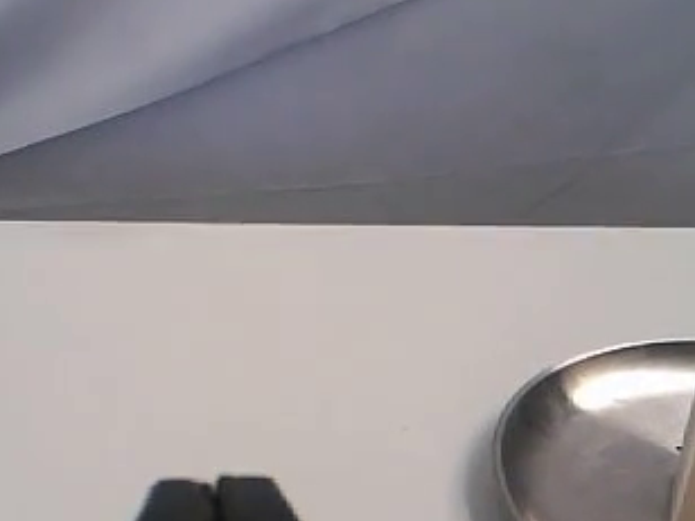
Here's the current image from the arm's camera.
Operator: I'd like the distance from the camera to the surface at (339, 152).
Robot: 105.9 cm
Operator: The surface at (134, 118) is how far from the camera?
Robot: 101.7 cm
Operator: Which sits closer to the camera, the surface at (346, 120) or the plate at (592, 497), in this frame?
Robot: the plate at (592, 497)
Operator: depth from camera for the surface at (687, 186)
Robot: 112.8 cm
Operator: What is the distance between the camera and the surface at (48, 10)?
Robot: 96.0 cm
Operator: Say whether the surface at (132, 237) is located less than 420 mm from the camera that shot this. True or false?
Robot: false
